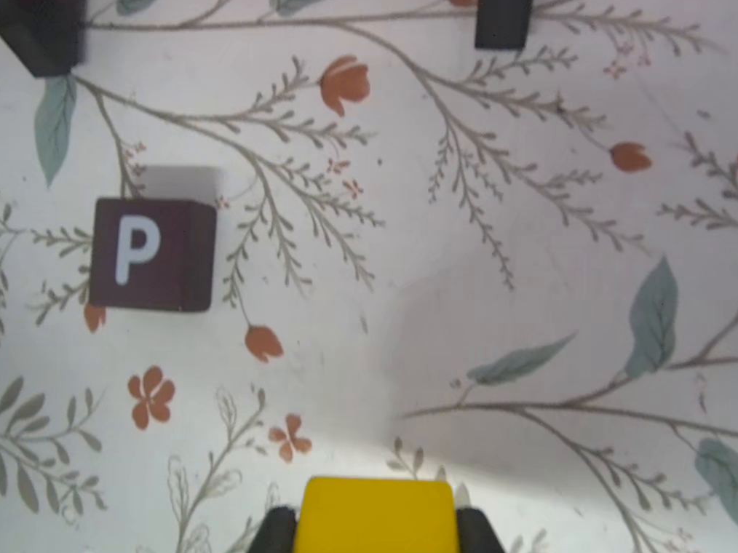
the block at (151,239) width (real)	34 mm
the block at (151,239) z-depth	136 mm
